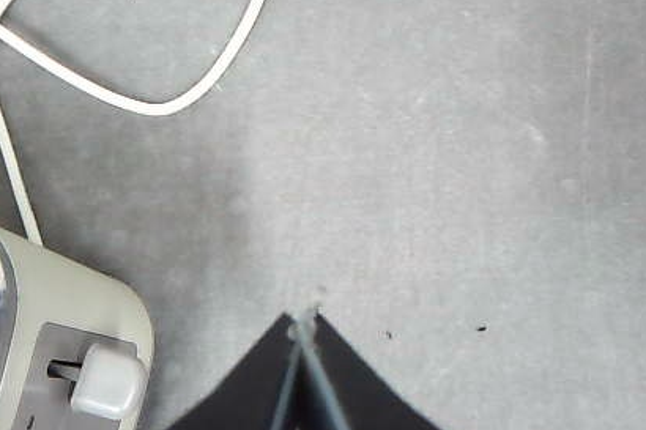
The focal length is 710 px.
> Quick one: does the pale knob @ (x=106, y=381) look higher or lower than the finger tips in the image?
Lower.
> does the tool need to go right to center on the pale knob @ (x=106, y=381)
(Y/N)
N.
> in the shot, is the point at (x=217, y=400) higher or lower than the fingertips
Lower.
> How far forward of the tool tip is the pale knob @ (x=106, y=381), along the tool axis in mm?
117 mm.
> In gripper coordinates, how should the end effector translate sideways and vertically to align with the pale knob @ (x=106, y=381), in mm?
81 mm left, 98 mm down.
